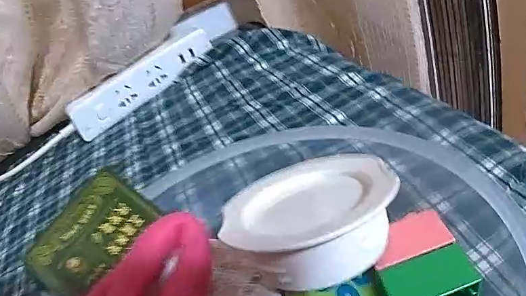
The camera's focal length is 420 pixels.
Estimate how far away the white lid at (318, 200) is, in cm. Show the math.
True size ≈ 6.6 cm
Endpoints: (217, 235), (395, 174)
Size in pixels = sqrt((395 - 217)^2 + (235 - 174)^2) = 188 px
Depth = focal length * true size / size in pixels = 420 * 6.6 / 188 = 14.7 cm
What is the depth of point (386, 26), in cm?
47.5
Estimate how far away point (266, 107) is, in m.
0.33
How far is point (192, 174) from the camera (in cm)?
23.1
